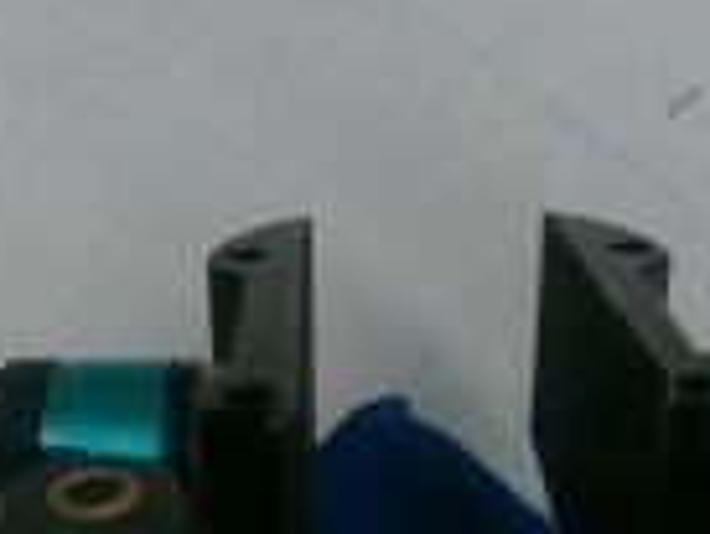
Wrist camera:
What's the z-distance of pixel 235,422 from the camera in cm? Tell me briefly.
8 cm or so.

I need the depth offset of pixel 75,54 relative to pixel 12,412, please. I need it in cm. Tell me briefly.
8 cm more distance.

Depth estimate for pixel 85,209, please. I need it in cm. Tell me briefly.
14 cm or so.

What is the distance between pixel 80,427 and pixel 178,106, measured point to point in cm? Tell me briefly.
Estimated: 8 cm.

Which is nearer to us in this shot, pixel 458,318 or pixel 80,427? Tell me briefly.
Closer: pixel 80,427

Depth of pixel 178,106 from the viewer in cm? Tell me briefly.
15 cm.

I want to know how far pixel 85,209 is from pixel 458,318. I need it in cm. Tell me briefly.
Close to 5 cm.

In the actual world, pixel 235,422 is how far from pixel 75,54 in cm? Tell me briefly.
About 10 cm.

